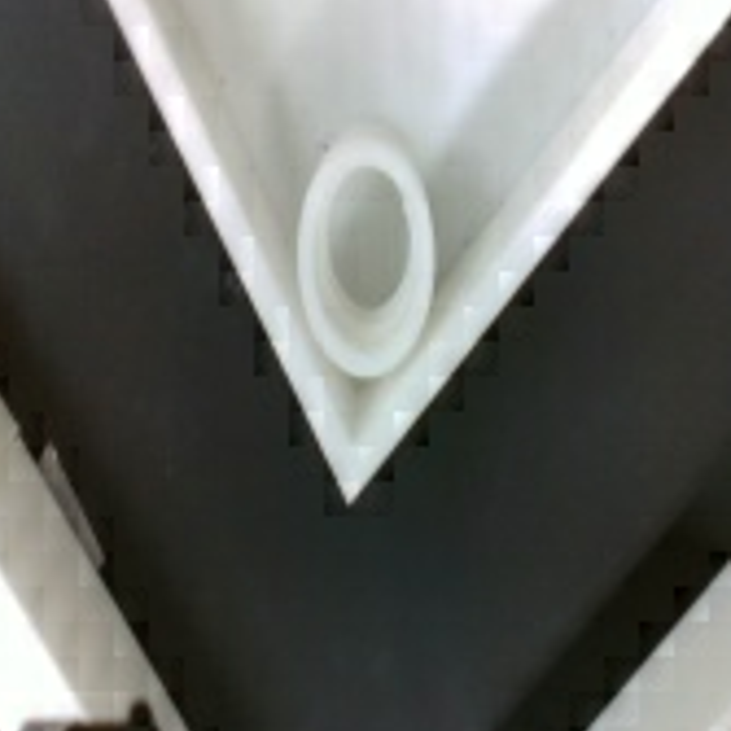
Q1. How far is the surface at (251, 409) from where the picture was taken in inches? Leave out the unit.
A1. 7.8

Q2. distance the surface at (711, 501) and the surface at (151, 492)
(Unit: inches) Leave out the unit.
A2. 6.5

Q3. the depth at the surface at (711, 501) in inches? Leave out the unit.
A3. 7.9

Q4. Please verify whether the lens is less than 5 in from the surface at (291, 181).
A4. No.

